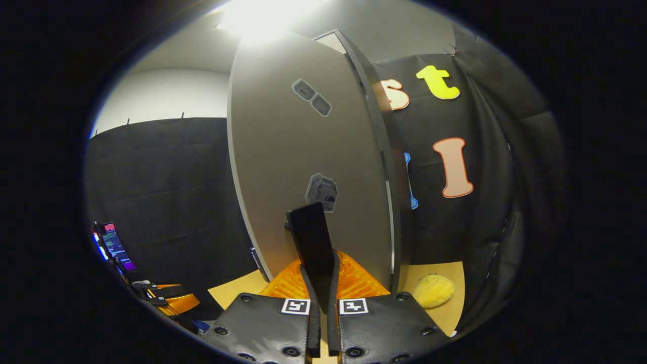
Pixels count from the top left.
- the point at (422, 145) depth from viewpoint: 64.3 centimeters
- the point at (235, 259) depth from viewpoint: 110.7 centimeters
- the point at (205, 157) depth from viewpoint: 103.6 centimeters
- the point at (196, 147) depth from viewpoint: 96.0 centimeters
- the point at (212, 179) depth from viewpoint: 107.5 centimeters
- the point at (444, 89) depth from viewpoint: 52.1 centimeters
